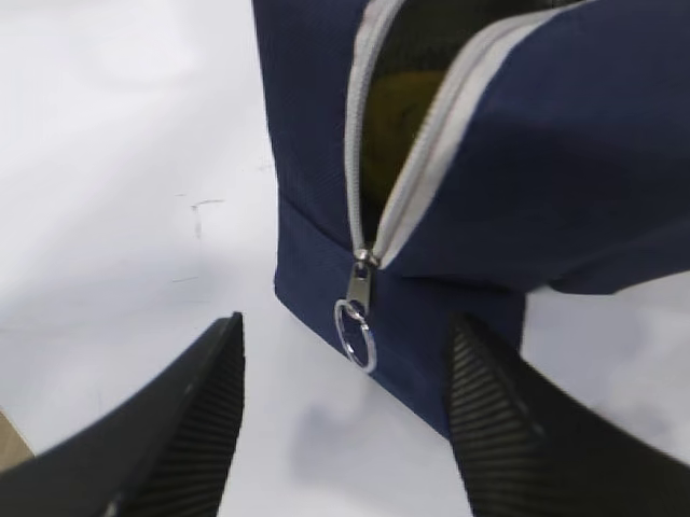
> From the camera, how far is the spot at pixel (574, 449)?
2.7 inches.
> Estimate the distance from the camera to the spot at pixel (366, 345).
8.5 inches.
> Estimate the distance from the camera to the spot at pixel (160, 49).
19.2 inches.
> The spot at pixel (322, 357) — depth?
10.6 inches.
